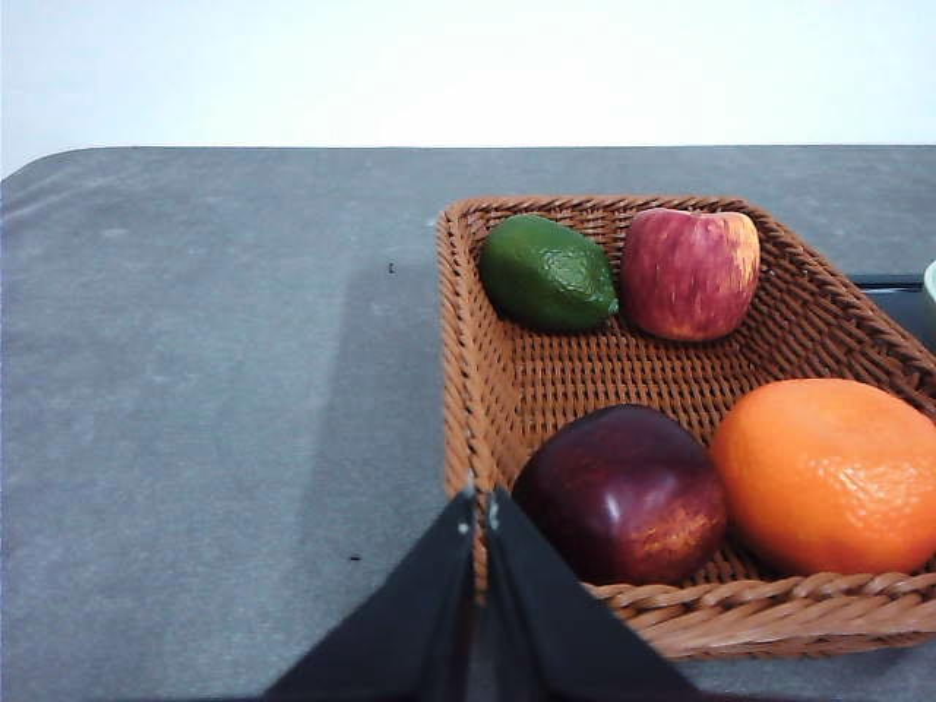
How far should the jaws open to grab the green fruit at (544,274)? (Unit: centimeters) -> ~5.7 cm
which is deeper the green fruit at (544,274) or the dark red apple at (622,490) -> the green fruit
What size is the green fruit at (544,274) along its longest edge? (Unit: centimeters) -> ~8.1 cm
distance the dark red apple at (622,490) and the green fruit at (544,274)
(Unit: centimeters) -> ~17.2 cm
